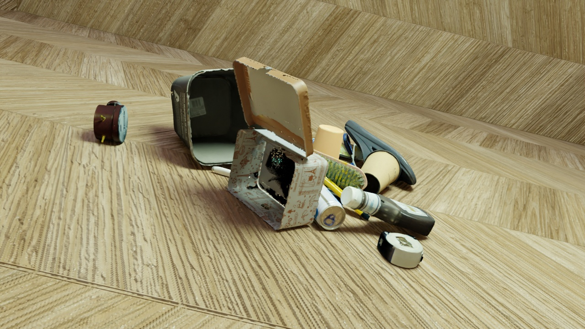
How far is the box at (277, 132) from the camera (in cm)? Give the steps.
Opposite edges: (281, 71), (273, 228)
Actual span across the line of sight ≈ 27.0 cm
Span in pixels = √((281 - 273)² + (228 - 71)²) = 157 px
Focal length ≈ 420 px
Depth = focal length × actual span / span in pixels = 420 × 27.0 / 157 = 72.2 cm
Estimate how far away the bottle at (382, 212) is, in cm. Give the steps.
Opposite edges: (342, 194), (433, 225)
Actual span across the line of sight ≈ 17.9 cm
Span in pixels = √((433 - 342)² + (225 - 194)²) = 96 px
Depth = focal length × actual span / span in pixels = 420 × 17.9 / 96 = 78.3 cm
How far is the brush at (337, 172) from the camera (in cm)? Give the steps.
Opposite edges: (313, 152), (366, 177)
Actual span across the line of sight ≈ 12.5 cm
Span in pixels = √((366 - 313)² + (177 - 152)²) = 59 px
Depth = focal length × actual span / span in pixels = 420 × 12.5 / 59 = 89.0 cm
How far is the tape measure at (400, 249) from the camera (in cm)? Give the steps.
Opposite edges: (377, 248), (423, 248)
Actual span across the line of sight ≈ 7.6 cm
Span in pixels = 423 - 377 = 46 px
Depth = focal length × actual span / span in pixels = 420 × 7.6 / 46 = 69.4 cm
